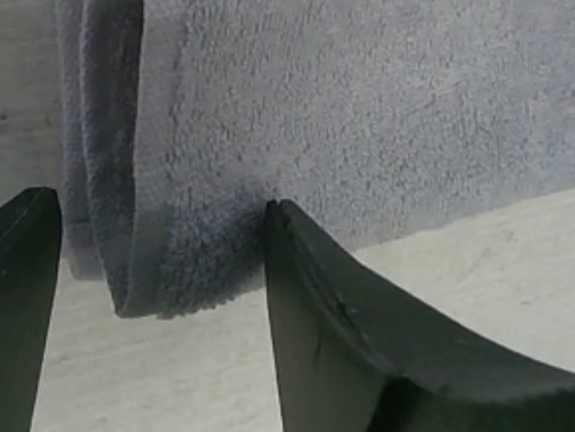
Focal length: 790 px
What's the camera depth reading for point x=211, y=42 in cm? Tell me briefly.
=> About 13 cm.
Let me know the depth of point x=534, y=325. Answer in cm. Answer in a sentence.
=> It's about 26 cm away.
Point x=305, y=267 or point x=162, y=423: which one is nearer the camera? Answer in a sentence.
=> Point x=305, y=267 is nearer.
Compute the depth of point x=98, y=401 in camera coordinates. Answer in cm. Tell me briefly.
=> 19 cm.
